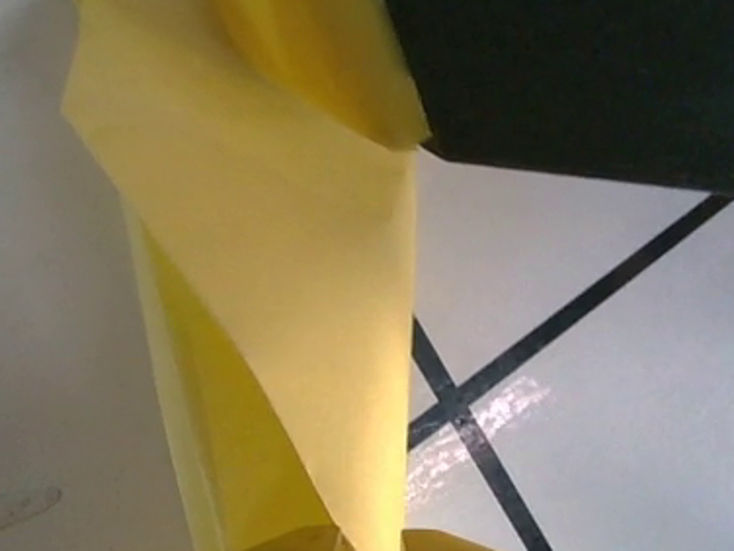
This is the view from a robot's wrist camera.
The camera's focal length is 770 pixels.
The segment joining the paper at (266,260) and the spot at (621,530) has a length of 8.5 cm.
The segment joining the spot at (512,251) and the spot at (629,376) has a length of 3.4 cm.
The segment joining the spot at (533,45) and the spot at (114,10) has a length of 6.3 cm.
